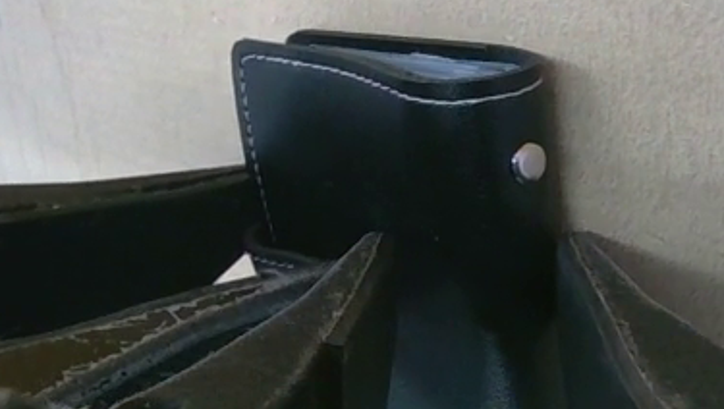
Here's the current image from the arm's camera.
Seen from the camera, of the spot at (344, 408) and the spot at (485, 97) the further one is the spot at (485, 97).
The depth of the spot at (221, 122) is nine inches.
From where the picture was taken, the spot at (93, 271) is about seven inches away.
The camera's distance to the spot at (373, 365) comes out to five inches.
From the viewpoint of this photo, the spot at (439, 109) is five inches away.
